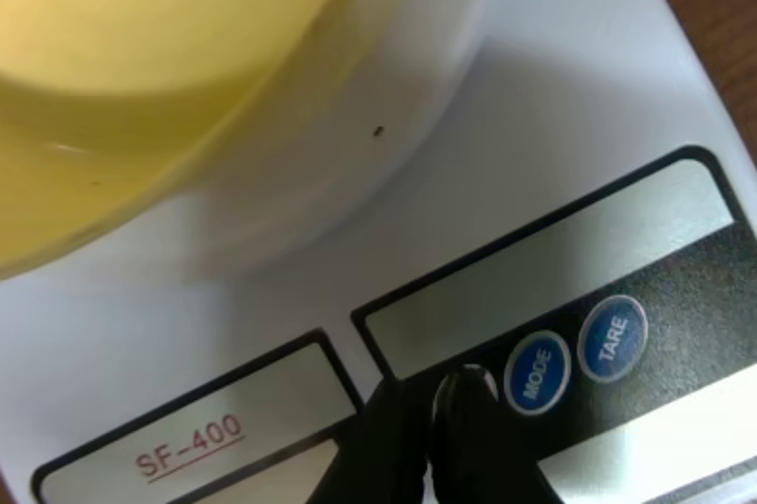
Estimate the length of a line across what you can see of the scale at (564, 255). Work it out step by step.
Real span ~ 15.0 cm
Edges: (1, 469), (726, 114)
Span in the image = sqrt((726 - 1)**2 + (469 - 114)**2) = 807 px
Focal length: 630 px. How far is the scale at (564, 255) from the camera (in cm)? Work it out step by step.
Distance = focal length * real span / span in the image = 630 * 15.0 / 807 = 11.7 cm
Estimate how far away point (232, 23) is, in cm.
9.6
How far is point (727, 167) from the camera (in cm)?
10.3
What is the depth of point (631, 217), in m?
0.105
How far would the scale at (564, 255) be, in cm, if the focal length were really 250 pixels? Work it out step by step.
Distance = focal length * real span / span in the image = 250 * 15.0 / 807 = 4.6 cm
